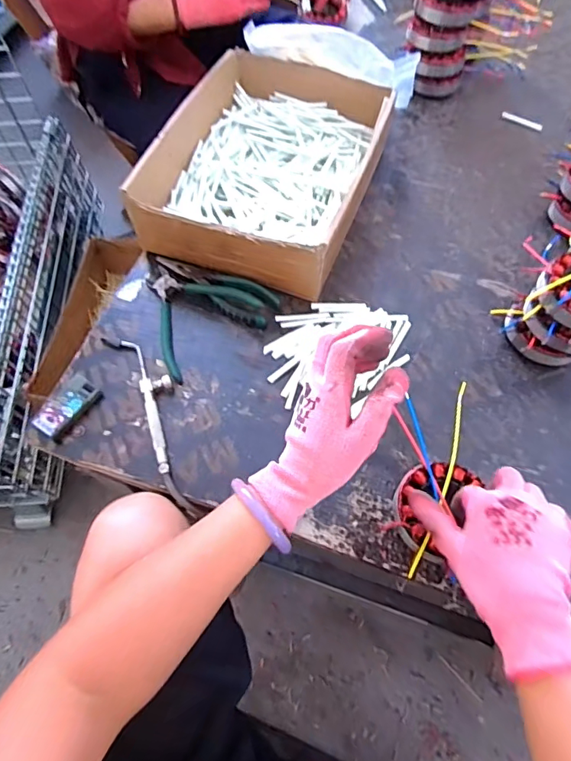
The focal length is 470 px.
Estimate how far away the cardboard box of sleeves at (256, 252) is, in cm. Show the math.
Opposite edges: (158, 136), (363, 199)
True size ≈ 28.0 cm
Apparent size = √((363 − 158)² + (199 − 136)²) = 214 px
Distance = focal length × true size ÷ apparent size = 470 × 28.0 ÷ 214 = 61.5 cm
